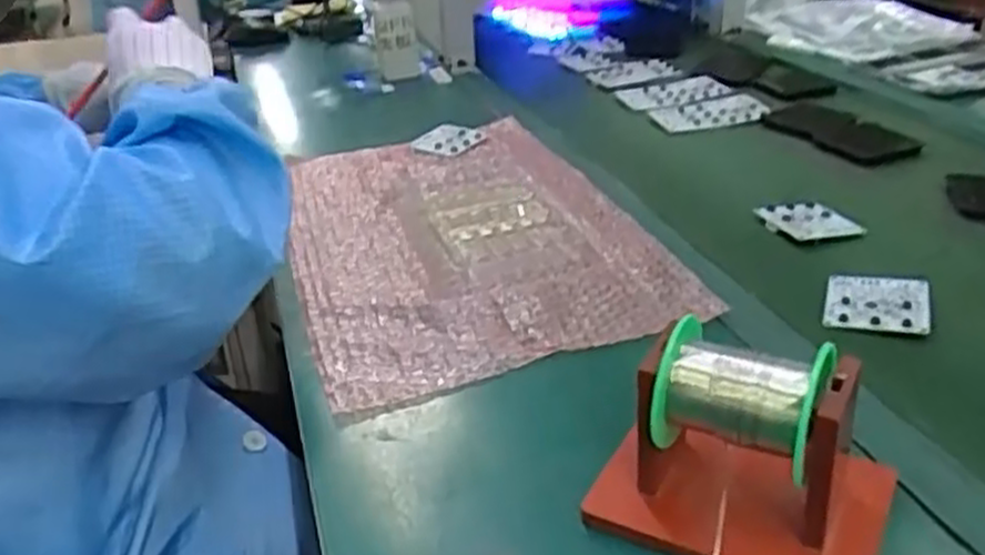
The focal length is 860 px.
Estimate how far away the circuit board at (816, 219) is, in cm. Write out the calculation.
Edges: (753, 210), (866, 232)
True span: about 9.9 cm
Span in pixels = sqrt((866 - 753)^2 + (232 - 210)^2) = 115 px
Depth = focal length * true span / span in pixels = 860 * 9.9 / 115 = 74.0 cm
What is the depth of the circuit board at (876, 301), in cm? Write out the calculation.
Edges: (824, 299), (931, 308)
True span: about 7.7 cm
Span in pixels = sqrt((931 - 824)^2 + (308 - 299)^2) = 107 px
Depth = focal length * true span / span in pixels = 860 * 7.7 / 107 = 61.9 cm
